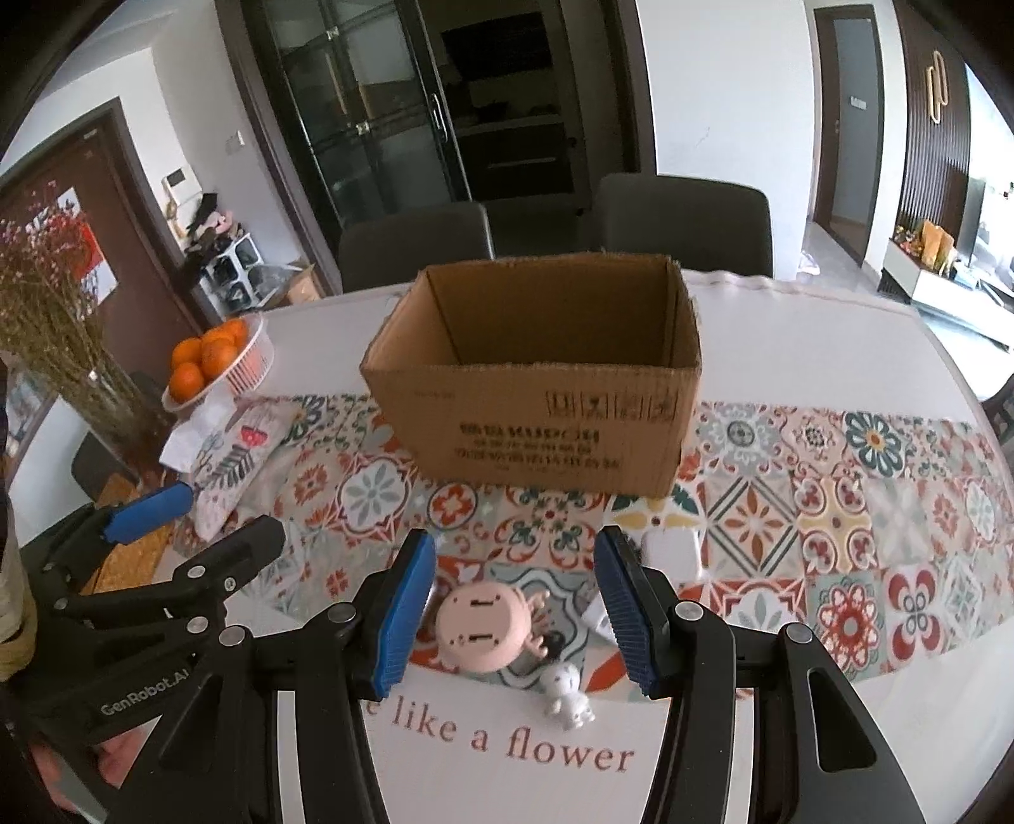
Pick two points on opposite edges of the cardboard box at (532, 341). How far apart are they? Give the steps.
Physical size ≈ 20.5 cm
Edge pixels: (522, 487), (539, 256)
Apparent size = √((539 − 522)² + (487 − 256)²) = 232 px
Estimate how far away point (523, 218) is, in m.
2.65
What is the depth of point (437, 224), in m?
0.65
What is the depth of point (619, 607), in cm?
9.0
